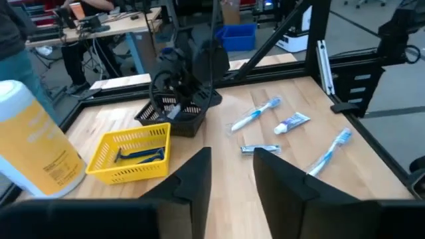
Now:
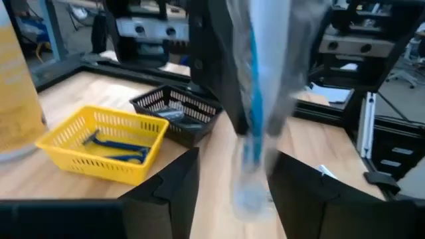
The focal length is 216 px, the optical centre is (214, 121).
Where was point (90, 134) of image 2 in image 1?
[116, 153]
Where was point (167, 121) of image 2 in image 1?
[168, 123]
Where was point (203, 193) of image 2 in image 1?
[213, 164]
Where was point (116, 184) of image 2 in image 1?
[151, 180]
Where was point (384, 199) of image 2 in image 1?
[348, 121]
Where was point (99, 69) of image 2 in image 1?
[97, 101]
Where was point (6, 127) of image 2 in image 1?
[60, 169]
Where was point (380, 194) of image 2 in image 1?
[345, 119]
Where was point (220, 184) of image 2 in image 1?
[224, 153]
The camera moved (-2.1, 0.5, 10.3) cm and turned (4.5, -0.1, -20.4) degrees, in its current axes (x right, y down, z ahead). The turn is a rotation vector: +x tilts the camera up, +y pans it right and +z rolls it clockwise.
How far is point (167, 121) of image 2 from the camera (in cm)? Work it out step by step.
Match in image 1: (168, 123)
Lens distortion: small
With the camera's turn undone = (168, 123) rotated by (-4.5, 0.1, 20.4) degrees = (168, 124)
Parallax in y = 124 - 121 = 3 px, too small to triangulate
Estimated depth ~ 36.1 cm
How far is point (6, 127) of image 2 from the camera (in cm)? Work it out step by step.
Match in image 1: (60, 169)
Lens distortion: small
With the camera's turn undone = (60, 169) rotated by (-4.5, 0.1, 20.4) degrees = (49, 129)
Parallax in x = 49 - 6 = 43 px
Pixels from centre = 49 - 214 = -165 px
Depth = (focal length * move right - pixels from centre * move ahead) / parallax = (216 * (-2.1) - (-165) * 10.3) / 43 = (-453.6 - (-1699.5)) / 43 = 1245.9 / 43 = 29.0 cm
